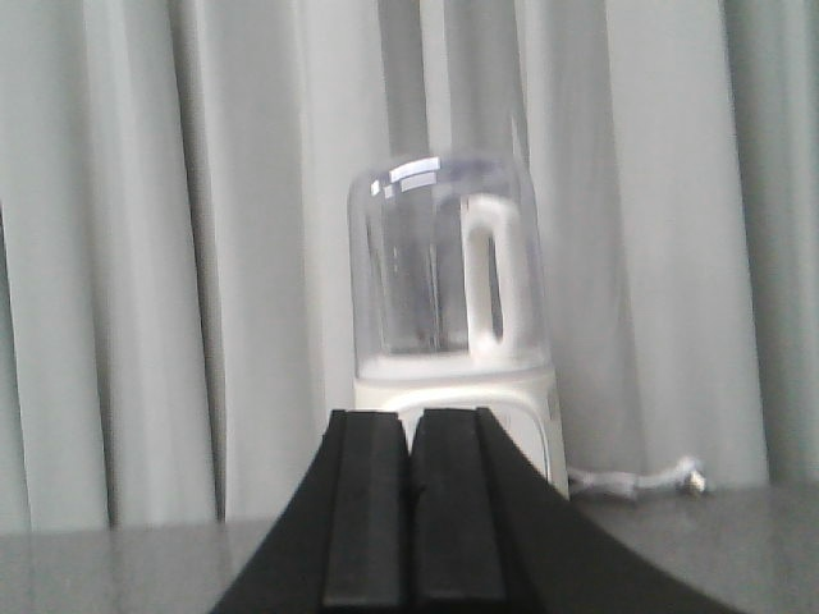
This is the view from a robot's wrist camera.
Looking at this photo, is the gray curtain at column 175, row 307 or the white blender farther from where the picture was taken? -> The gray curtain.
